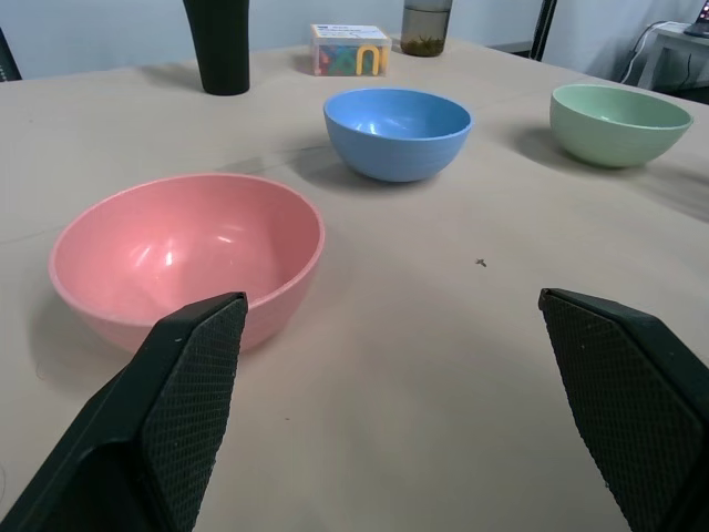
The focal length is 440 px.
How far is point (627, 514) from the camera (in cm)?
7.2
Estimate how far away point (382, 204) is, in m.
0.365
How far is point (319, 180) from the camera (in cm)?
39.8
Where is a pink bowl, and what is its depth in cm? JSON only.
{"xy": [185, 256], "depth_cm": 28.0}
